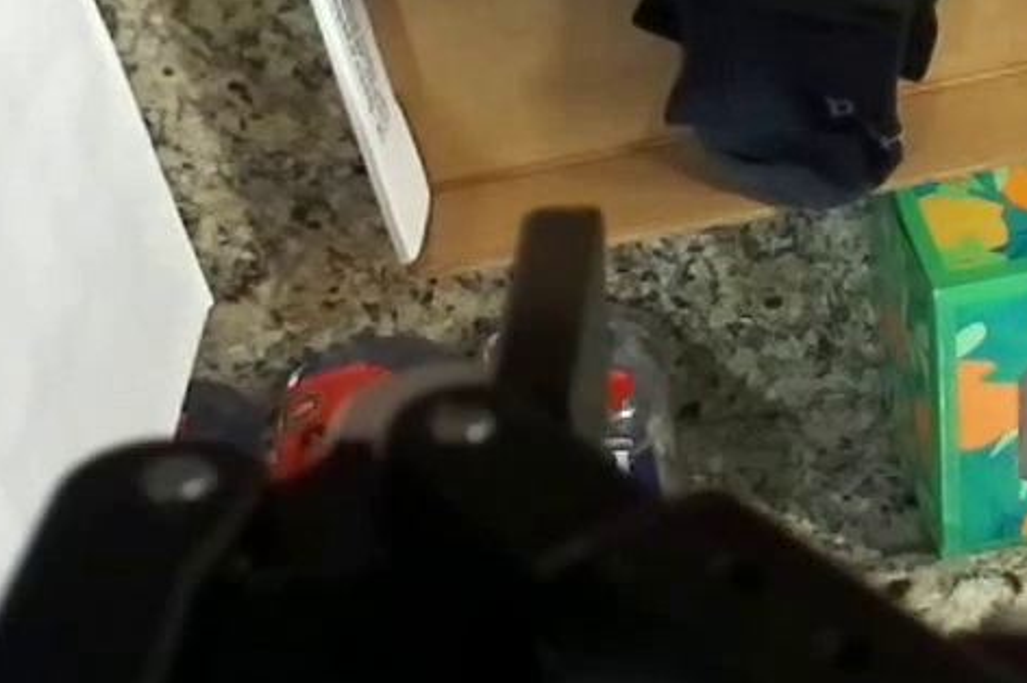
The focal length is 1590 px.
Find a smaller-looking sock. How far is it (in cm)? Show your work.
Position in the image: (784, 94)
Opposite edges: (673, 89), (897, 122)
Apparent size = √((897 - 673)² + (122 - 89)²) = 226 px
Real size ≈ 6.6 cm
Depth = focal length · real size / apparent size = 1590 · 6.6 / 226 = 46.4 cm
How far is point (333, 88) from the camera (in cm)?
49.9
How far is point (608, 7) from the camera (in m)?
0.493
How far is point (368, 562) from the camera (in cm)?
11.2
